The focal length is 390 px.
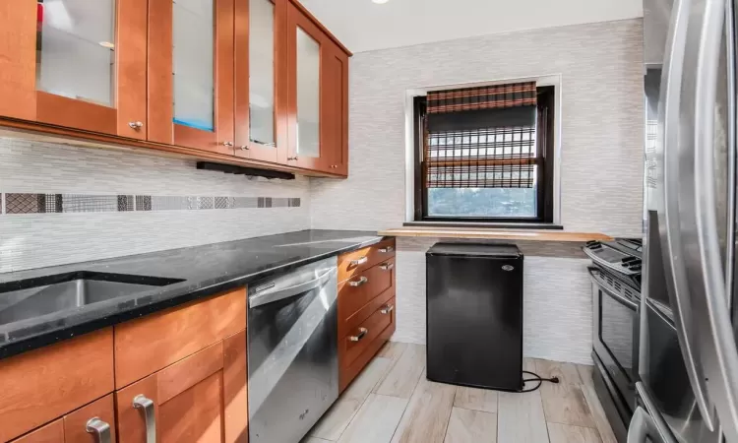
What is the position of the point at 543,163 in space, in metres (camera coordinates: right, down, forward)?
(1.27, -0.42, 2.84)

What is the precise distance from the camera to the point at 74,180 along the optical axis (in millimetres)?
1490

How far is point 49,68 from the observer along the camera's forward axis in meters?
1.07

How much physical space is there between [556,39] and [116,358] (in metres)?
3.00

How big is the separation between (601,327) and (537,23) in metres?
1.98

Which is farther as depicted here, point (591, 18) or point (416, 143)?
point (416, 143)

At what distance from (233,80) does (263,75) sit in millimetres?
277

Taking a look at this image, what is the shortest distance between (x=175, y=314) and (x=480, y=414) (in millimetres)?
1670

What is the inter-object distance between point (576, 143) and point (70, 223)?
2854mm

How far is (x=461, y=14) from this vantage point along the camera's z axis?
2.46m

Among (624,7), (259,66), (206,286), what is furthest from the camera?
(624,7)

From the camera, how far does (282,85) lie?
2.18 meters

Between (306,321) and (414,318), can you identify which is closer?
(306,321)

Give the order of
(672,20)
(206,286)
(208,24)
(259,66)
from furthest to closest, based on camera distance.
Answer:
(259,66) → (208,24) → (206,286) → (672,20)

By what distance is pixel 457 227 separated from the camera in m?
2.96

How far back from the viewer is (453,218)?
3.08m

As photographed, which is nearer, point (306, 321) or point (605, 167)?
point (306, 321)

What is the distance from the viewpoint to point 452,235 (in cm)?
271

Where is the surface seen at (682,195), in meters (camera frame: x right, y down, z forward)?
(0.49, -0.04, 0.61)

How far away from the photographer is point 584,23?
2.59 meters

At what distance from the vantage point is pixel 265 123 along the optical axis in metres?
2.04

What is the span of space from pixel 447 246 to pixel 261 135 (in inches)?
54.5

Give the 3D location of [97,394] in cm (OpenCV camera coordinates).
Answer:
(-59, 38, 85)
